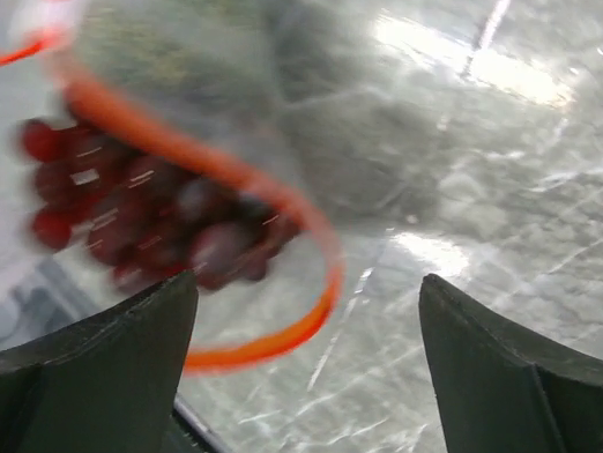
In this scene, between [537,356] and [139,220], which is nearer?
[537,356]

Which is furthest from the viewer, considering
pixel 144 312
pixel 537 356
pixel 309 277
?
pixel 309 277

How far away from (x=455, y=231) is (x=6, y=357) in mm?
216

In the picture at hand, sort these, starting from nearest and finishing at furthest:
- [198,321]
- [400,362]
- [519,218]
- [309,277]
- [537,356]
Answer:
[537,356], [519,218], [400,362], [309,277], [198,321]

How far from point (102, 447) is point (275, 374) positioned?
26.1 cm

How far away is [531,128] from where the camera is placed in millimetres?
219

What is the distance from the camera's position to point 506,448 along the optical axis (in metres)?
0.076

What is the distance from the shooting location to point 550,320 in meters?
0.224

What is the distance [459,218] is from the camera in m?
0.245

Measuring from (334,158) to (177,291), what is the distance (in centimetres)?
17.6

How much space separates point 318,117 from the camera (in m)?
0.290

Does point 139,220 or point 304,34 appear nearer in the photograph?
point 139,220

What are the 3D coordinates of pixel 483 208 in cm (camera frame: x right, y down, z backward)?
(9.7, -1.0, -23.7)

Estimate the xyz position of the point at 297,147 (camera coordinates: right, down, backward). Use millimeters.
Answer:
(-3, -53, -303)

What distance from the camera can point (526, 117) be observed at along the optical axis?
219 millimetres

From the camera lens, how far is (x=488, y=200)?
23.5cm

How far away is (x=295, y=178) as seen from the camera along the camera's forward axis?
30.7 centimetres

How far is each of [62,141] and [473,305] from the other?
16.9cm

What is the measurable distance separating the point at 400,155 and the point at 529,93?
0.074 m

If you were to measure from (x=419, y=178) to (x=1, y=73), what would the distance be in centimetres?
51.7

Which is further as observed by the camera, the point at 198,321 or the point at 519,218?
the point at 198,321

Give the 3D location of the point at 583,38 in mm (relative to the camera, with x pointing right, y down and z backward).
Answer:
(130, -86, -201)

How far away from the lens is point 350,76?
273mm
